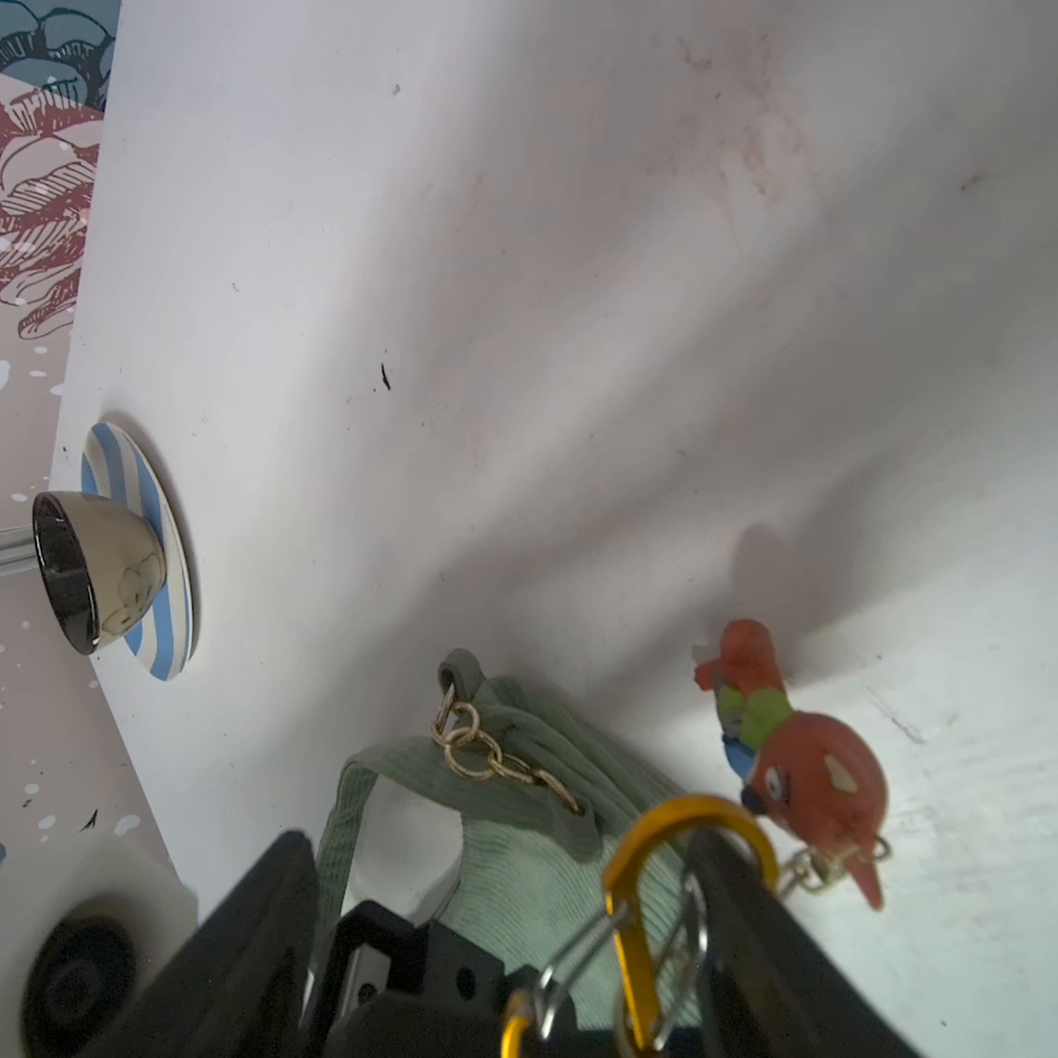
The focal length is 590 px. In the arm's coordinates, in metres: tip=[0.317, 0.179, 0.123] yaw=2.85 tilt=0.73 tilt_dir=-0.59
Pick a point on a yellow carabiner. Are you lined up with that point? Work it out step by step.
Yellow carabiner: pixel (696, 809)
Spot straight below the gripper: (749, 623)
Error right in the picture ≈ 0.017 m (as if seen from straight overhead; perspective puts the point's pixel left of the landing spot)
Error up in the picture ≈ -0.005 m
Picture right, in the arm's axes = (cos(yaw), sin(yaw)) = (cos(2.85), sin(2.85)) = (-0.958, 0.287)
Picture up, in the arm's axes = (-sin(yaw), cos(yaw)) = (-0.287, -0.958)
Move = error right × picture right + error up × picture up = 0.017 × (-0.958, 0.287) + (-0.005) × (-0.287, -0.958) = (-0.015, 0.010) m
New position = tip + move = (0.317, 0.179) + (-0.015, 0.010) = (0.302, 0.189) m
Length of the move = √((-0.015)² + 0.010²) = 0.018 m
Lined up (within 0.02 m)? 0.018 < 0.02, so yes
